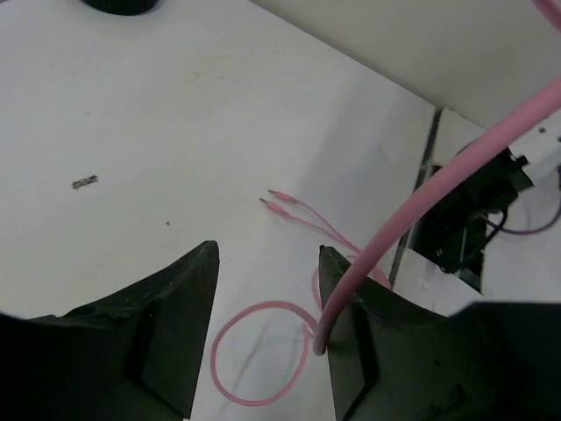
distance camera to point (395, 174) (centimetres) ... 57
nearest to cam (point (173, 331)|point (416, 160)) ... point (173, 331)
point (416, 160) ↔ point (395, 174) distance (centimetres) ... 7
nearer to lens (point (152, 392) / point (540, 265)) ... point (152, 392)
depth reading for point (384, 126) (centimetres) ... 63
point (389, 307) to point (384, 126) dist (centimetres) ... 60
